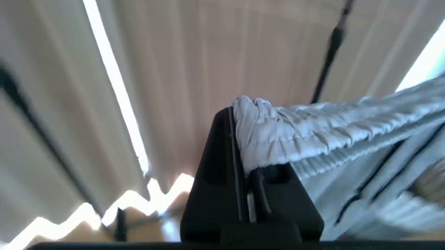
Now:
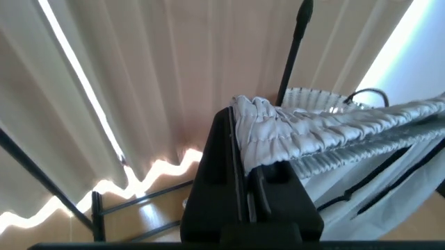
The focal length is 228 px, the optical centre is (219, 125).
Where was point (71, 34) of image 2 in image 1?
[117, 53]
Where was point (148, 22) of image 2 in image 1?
[186, 43]
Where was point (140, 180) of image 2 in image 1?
[164, 192]
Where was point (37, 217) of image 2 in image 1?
[67, 223]
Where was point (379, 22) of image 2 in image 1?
[410, 44]
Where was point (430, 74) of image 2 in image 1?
out of view
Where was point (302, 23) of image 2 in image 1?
[336, 43]
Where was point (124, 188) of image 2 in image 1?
[148, 199]
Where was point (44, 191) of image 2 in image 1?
[74, 199]
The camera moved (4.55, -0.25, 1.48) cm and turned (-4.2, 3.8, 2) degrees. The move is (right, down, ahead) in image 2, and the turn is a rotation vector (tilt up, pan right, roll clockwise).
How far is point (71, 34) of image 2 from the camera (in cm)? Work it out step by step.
Match in image 1: (117, 53)
Lens distortion: small
With the camera's turn undone = (117, 53) rotated by (4.2, -3.8, -2) degrees = (92, 35)
Parallax in x = 92 − 71 = 21 px
Pixels from centre = 92 − 219 = -127 px
Depth = (focal length × move right − pixels from centre × move ahead) ÷ parallax = (228 × 4.55 − (-127) × 1.48) ÷ 21 = (1037.4 − (-187.96)) ÷ 21 = 1225.36 ÷ 21 = 58.4 cm
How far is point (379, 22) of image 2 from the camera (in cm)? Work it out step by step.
Match in image 1: (410, 44)
Lens distortion: small
With the camera's turn undone = (410, 44) rotated by (4.2, -3.8, -2) degrees = (388, 23)
Parallax in x = 388 − 379 = 9 px, too small to triangulate
Estimated depth ≈ 102.3 cm
